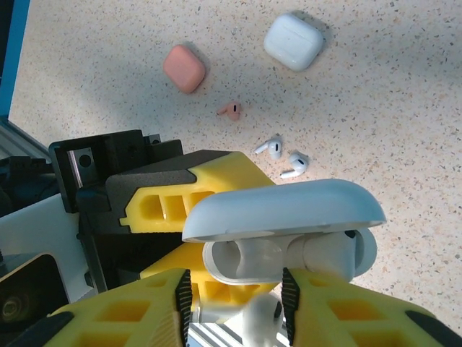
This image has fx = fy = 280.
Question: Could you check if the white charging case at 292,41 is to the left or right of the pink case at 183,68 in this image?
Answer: Right.

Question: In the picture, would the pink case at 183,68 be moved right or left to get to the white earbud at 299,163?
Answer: Right.

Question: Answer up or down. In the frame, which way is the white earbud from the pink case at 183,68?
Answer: Down.

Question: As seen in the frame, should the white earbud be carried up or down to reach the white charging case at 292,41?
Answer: Up.

